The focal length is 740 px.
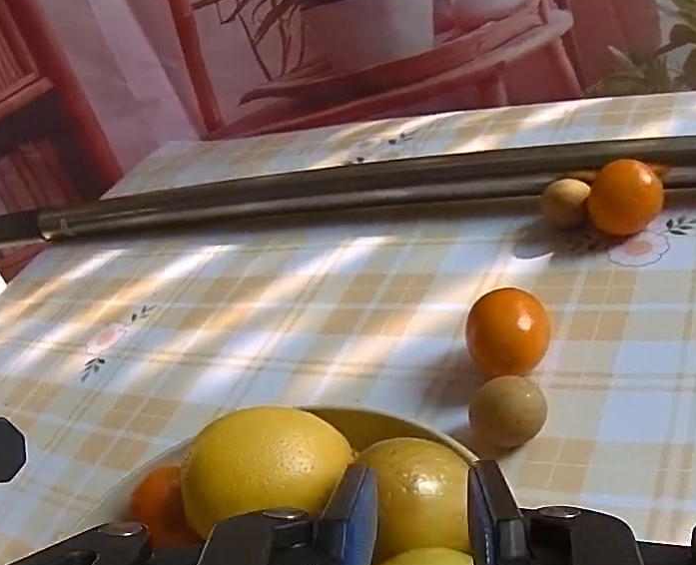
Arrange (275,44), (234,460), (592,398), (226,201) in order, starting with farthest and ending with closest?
1. (275,44)
2. (226,201)
3. (592,398)
4. (234,460)

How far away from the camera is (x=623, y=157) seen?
0.36 m

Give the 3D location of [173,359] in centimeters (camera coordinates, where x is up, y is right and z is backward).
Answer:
(-4.2, -9.6, -40.2)

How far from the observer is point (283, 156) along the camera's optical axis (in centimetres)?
58.7

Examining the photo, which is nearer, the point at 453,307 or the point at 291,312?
the point at 453,307

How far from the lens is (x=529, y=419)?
256mm

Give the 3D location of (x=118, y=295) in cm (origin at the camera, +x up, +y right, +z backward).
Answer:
(-0.8, -15.6, -49.1)

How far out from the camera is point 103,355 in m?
0.43

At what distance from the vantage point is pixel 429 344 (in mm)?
335

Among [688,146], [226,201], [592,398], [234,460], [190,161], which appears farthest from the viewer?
[190,161]

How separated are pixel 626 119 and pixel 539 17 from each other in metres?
0.37

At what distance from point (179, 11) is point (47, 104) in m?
0.17

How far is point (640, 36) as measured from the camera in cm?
78.8

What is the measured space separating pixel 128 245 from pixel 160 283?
89 millimetres

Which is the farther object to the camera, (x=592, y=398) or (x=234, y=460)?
(x=592, y=398)

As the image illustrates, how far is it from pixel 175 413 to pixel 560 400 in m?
0.19

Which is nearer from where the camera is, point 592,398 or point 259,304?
point 592,398

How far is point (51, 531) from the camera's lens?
32.0 centimetres

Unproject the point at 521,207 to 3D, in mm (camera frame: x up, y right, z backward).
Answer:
(42, 94, -400)

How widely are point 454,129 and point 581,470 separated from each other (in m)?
0.33

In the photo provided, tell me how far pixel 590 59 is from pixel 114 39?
52.3cm

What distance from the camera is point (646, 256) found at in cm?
32.9

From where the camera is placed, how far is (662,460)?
23.6 centimetres
